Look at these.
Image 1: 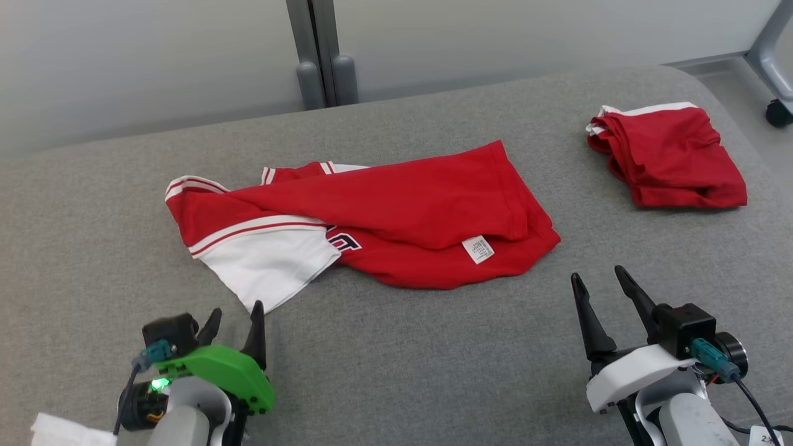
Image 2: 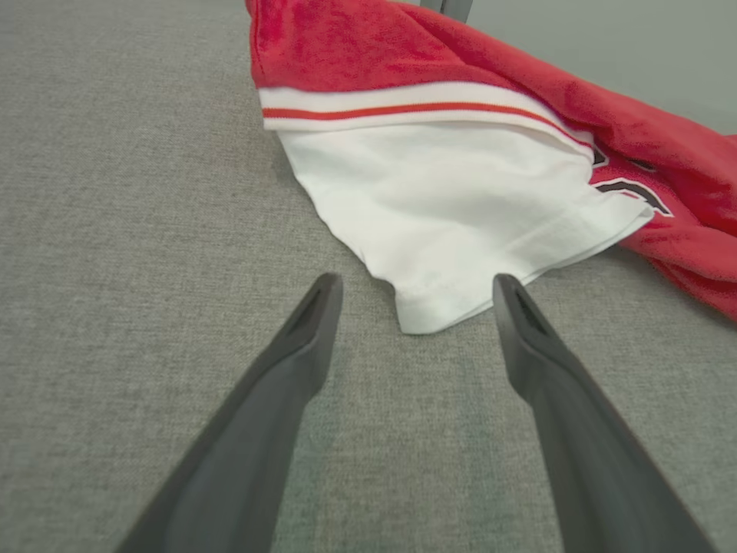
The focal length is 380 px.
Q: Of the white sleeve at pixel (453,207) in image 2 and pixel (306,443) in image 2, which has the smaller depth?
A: Pixel (306,443) in image 2
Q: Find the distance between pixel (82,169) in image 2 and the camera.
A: About 165mm
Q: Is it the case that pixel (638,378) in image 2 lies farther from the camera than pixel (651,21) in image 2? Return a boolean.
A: False
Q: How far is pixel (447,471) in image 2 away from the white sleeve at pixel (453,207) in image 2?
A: About 101mm
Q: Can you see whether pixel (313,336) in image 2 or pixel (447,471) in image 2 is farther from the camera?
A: Pixel (447,471) in image 2
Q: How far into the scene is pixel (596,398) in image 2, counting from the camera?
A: About 64mm
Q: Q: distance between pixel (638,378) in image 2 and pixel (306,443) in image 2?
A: About 131mm
